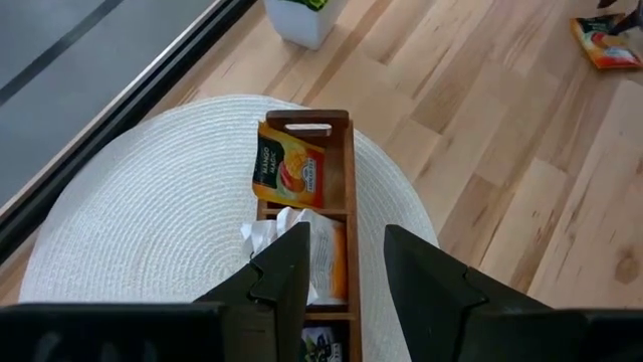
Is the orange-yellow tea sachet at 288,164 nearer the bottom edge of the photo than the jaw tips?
no
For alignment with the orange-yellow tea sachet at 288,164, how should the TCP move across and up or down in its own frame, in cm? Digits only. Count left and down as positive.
[4.2, 2.7]
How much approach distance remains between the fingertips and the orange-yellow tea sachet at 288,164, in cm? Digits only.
17.9
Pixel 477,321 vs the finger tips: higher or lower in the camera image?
lower
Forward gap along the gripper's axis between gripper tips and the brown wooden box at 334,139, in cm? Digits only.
20.9
